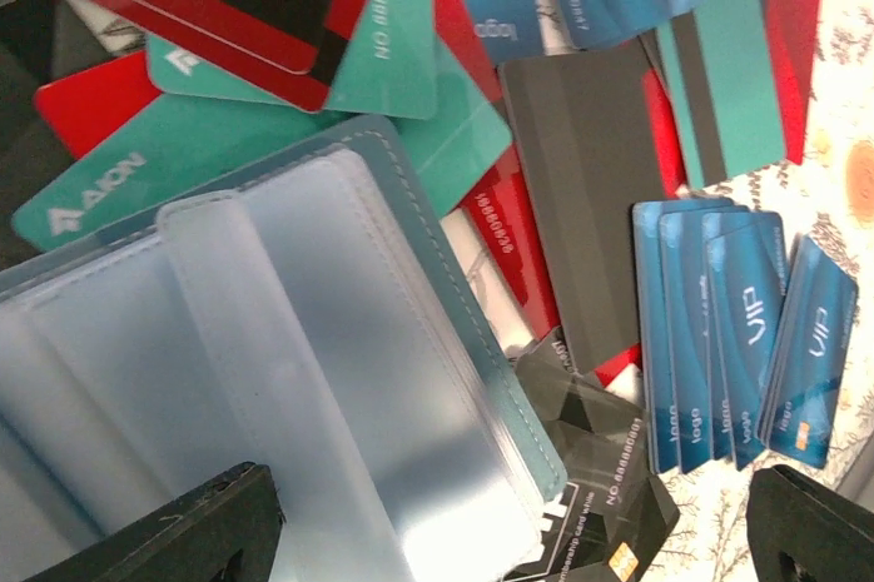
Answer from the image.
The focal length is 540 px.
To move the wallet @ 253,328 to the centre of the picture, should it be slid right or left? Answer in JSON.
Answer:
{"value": "right"}
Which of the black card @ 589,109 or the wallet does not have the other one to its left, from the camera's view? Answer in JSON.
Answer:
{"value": "the wallet"}
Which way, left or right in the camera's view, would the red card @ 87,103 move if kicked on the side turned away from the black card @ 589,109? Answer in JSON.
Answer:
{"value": "right"}
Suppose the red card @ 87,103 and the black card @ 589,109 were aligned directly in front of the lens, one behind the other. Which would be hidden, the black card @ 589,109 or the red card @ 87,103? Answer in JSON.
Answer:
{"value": "the black card"}
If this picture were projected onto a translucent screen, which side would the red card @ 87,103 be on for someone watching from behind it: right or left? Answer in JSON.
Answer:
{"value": "right"}
